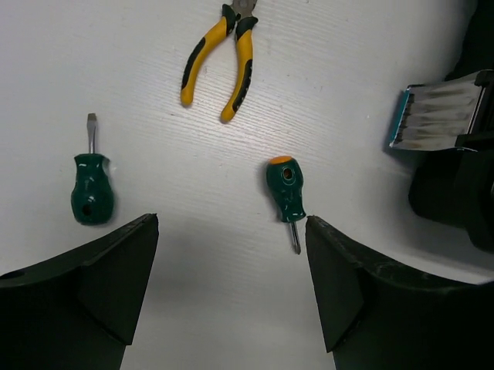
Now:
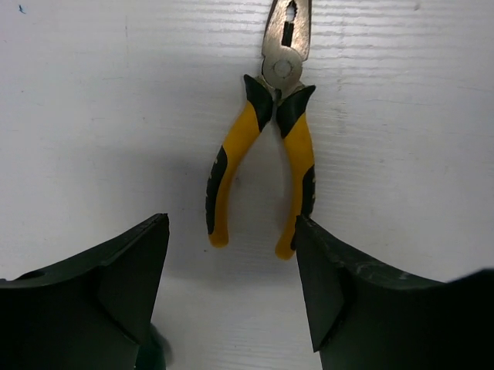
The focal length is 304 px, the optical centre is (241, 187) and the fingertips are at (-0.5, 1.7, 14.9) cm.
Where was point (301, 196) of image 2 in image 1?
[243, 73]
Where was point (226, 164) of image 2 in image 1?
[203, 45]
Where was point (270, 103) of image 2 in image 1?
[234, 20]
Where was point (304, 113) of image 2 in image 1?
[251, 30]
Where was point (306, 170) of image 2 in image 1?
[247, 59]
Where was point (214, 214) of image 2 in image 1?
[189, 75]
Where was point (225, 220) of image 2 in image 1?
[194, 83]
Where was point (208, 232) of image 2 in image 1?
[182, 87]
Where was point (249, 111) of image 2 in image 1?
[223, 22]
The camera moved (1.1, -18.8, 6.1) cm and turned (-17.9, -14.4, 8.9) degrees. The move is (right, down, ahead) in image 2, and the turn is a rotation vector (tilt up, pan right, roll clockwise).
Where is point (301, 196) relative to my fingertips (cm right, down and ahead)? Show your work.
Match in image 1: (243, 73)
Lens distortion: small
Without the rotation = (243, 73) rotated by (17.9, 14.4, -8.9) degrees = (299, -66)
Shift in y = -66 - 196 = -262 px
Pixels from centre = -66 - 187 = -253 px
Depth = (focal length * move down - pixels from centre * move ahead) / shift = (304 * (-18.8) - (-253) * 6.1) / (-262) = (-5715.2 - (-1543.3)) / (-262) = -4171.9 / (-262) = 15.9 cm
Right of the camera = (x - centre x) * depth / focal length = (301 - 241) * 15.9 / 304 = 3.1 cm
Down from the camera = (y - centre y) * depth / focal length = (196 - 187) * 15.9 / 304 = 0.5 cm
Offset = (right, down, depth) - fingertips = (3.1, 0.5, 15.9) - (-0.5, 1.7, 14.9) = (3.6, -1.2, 1.0) cm
Is that point where the fingertips would close? no
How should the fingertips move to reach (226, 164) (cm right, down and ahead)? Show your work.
Match in image 1: (203, 45)
Lens distortion: small
Without the rotation = (203, 45) rotated by (17.9, 14.4, -8.9) degrees = (245, -89)
Shift in y = -89 - 164 = -253 px
Pixels from centre = -89 - 187 = -276 px
Depth = (focal length * move down - pixels from centre * move ahead) / shift = (304 * (-18.8) - (-276) * 6.1) / (-253) = (-5715.2 - (-1683.6)) / (-253) = -4031.6 / (-253) = 15.9 cm
Right of the camera = (x - centre x) * depth / focal length = (226 - 241) * 15.9 / 304 = -0.8 cm
Down from the camera = (y - centre y) * depth / focal length = (164 - 187) * 15.9 / 304 = -1.2 cm
Offset = (right, down, depth) - fingertips = (-0.8, -1.2, 15.9) - (-0.5, 1.7, 14.9) = (-0.3, -2.9, 1.0) cm
Is that point where the fingertips would close? no
